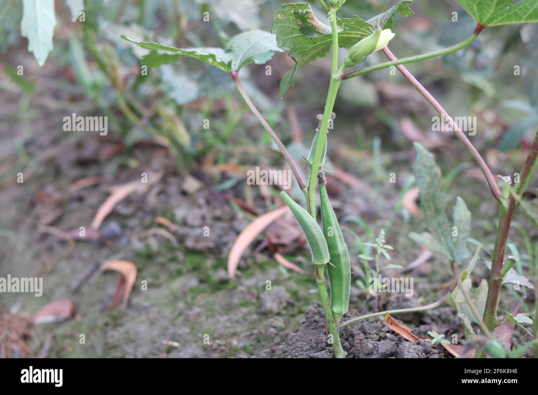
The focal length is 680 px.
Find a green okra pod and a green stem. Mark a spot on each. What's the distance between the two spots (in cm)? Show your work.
Green okra pod: pixel (335, 255), depth ≈ 62.6 cm
Green stem: pixel (314, 182), depth ≈ 59.8 cm
Difference across the image ≈ 6.9 cm
Depth difference = 62.6 - 59.8 = 2.8 cm
Distance = √(difference across the image² + depth difference²) = √(6.9² + 2.8²) = 7.4 cm
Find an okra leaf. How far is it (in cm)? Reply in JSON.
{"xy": [220, 55], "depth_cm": 65.2}
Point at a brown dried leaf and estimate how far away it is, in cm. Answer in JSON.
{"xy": [121, 196], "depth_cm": 100.2}
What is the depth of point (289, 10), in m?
0.606
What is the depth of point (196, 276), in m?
0.860
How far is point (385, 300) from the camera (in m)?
0.757
